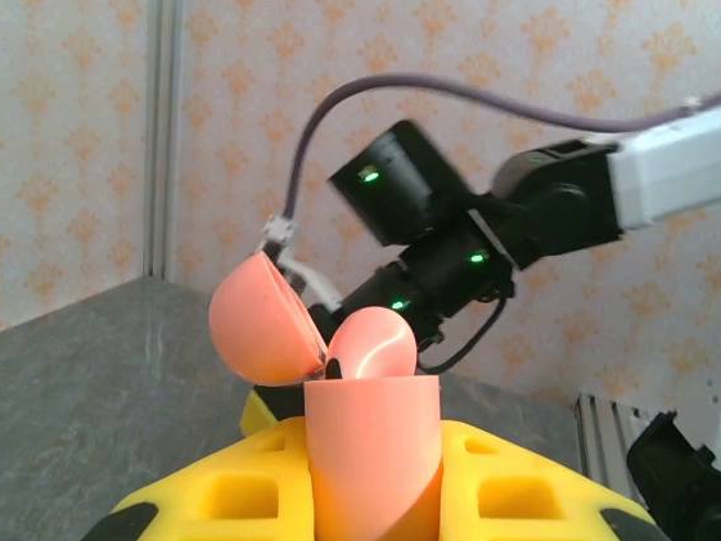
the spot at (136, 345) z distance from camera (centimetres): 65.4
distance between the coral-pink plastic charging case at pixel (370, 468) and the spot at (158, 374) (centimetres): 59.3
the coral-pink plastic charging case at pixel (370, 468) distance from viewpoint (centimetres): 6.7
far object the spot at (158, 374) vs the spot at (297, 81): spot at (297, 81)
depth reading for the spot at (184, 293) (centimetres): 81.5
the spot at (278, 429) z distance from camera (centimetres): 8.4
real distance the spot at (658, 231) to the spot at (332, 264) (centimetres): 45.7
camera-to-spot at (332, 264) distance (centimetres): 79.8
